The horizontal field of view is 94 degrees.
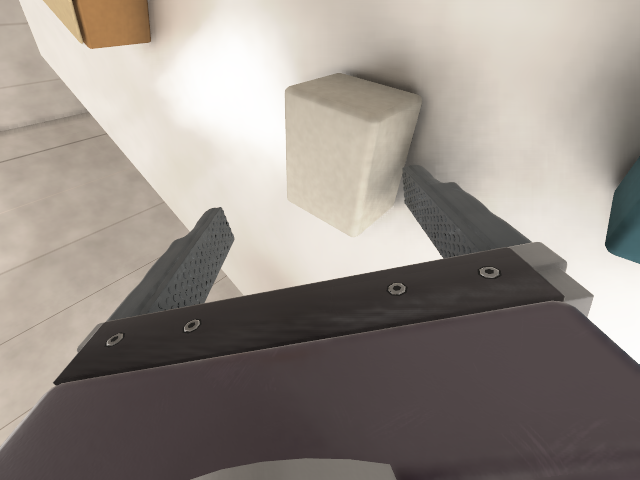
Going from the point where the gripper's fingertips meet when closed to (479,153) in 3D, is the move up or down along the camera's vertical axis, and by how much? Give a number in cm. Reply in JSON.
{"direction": "up", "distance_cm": 2.4}

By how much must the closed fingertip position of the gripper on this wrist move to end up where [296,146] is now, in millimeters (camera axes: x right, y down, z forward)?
(-10, -33, -12)

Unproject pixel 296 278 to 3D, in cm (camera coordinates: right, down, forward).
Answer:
(-2.9, 4.7, 36.1)

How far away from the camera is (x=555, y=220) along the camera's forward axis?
5.89 inches

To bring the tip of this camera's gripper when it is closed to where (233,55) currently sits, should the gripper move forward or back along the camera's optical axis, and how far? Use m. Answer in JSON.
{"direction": "forward", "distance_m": 0.056}

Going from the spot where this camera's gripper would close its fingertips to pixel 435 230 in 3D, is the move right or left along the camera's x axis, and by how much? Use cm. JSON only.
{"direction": "right", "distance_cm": 5.6}

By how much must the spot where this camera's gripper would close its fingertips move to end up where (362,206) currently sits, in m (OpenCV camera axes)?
(0.028, 0.003, -0.018)

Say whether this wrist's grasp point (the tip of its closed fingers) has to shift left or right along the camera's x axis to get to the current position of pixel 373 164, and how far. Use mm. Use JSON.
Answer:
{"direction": "right", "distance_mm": 31}

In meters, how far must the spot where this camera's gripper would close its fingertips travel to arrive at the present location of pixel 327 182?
0.02

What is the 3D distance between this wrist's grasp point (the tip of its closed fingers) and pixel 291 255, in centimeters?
16.4

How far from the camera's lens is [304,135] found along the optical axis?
0.539ft

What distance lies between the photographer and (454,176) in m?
0.17

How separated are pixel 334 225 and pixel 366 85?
82 millimetres

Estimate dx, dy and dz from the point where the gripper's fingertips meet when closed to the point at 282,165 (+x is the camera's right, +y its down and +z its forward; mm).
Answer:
(-30, -46, 86)

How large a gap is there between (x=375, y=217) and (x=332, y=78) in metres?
0.09

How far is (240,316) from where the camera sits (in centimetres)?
7.2

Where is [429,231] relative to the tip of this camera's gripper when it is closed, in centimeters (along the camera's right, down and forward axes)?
(5.7, 1.8, -4.1)

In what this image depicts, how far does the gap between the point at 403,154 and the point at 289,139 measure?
0.07 metres

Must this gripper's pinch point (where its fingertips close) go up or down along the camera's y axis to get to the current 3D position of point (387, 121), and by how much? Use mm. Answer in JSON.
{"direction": "up", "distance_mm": 34}

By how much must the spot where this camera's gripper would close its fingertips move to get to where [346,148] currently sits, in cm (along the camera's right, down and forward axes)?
(1.7, -2.5, -3.5)
